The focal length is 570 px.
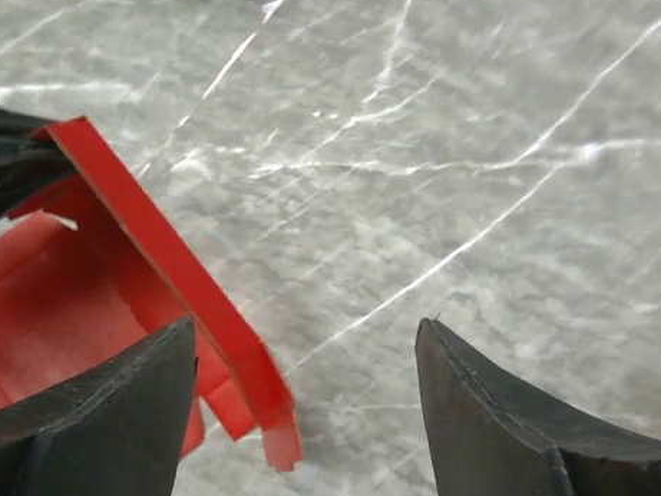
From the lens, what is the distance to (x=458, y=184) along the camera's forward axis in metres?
0.35

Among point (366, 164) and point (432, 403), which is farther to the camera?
point (366, 164)

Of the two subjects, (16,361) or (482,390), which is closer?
(482,390)

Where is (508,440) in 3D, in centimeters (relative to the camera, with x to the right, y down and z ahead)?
(2.3, 2.5, 7.3)

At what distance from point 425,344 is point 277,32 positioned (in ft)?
1.01

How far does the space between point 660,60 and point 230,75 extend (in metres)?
0.29

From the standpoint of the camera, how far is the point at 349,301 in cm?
32.4

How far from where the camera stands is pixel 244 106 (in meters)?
0.36

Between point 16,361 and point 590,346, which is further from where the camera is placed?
point 590,346

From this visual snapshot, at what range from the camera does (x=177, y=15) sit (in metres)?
0.39

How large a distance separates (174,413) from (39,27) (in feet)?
1.16

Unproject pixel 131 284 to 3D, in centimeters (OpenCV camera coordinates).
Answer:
(-11.1, 2.0, 31.3)

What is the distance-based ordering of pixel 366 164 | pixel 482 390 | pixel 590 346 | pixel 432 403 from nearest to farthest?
pixel 482 390, pixel 432 403, pixel 590 346, pixel 366 164

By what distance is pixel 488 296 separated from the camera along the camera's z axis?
32.8 cm

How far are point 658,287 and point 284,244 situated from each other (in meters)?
0.22

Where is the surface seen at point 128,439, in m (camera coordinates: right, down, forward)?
(-0.035, 0.033, 0.096)

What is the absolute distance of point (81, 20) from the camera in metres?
0.38

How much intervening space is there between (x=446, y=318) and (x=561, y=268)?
0.08 m

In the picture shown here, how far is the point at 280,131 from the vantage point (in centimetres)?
35.9

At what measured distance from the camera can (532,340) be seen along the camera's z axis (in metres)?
0.32

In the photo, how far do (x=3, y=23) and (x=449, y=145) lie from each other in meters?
0.31

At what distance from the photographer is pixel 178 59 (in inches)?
14.76

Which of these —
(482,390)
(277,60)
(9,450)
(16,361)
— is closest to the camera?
(9,450)
